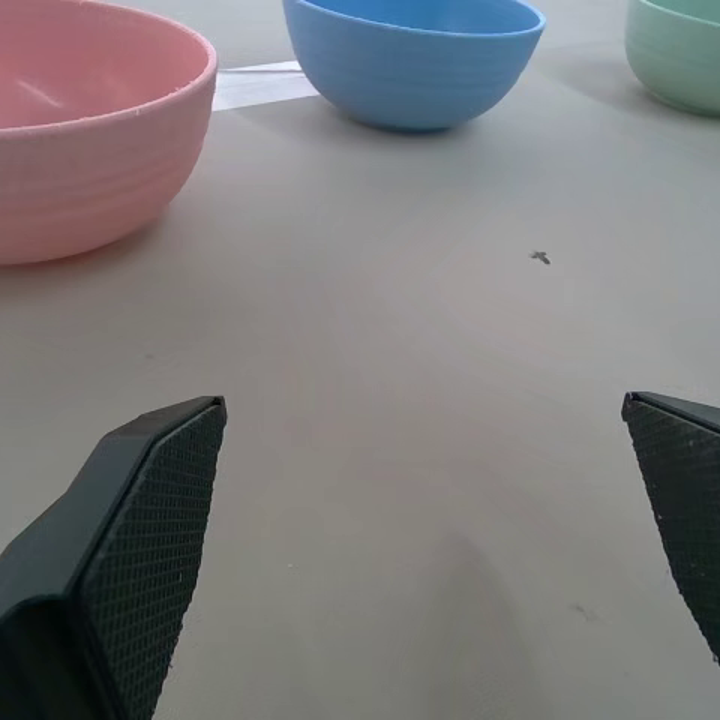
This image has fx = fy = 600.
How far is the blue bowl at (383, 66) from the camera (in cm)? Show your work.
Physical size ≈ 10.7 cm
Endpoints: (302, 66), (524, 66)
Apparent size = 524 - 302 = 222 px
Distance from the camera = focal length * physical size / apparent size = 600 * 10.7 / 222 = 28.9 cm
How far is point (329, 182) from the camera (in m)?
0.273
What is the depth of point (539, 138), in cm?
34.0
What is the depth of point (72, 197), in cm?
16.6
